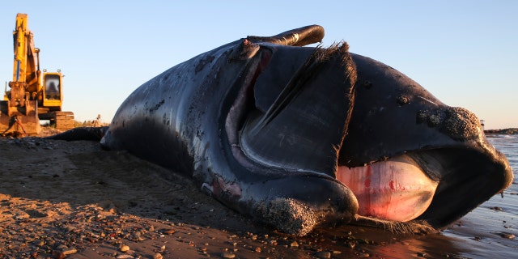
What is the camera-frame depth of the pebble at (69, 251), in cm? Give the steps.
Edge pixels: (62, 252), (77, 250)
True size parallel to the image plane ≈ 7.8 cm
Size in the image = sqrt((77 - 62)^2 + (252 - 250)^2) = 15 px
Focal length ≈ 510 px
Distance = focal length * true size / size in the image = 510 * 7.8 / 15 = 265.2 cm
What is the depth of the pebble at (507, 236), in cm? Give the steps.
Edge pixels: (499, 233), (515, 237)
True size parallel to the image plane ≈ 13.2 cm
Size in the image = sqrt((515 - 499)^2 + (237 - 233)^2) = 16 px
Distance = focal length * true size / size in the image = 510 * 13.2 / 16 = 420.8 cm
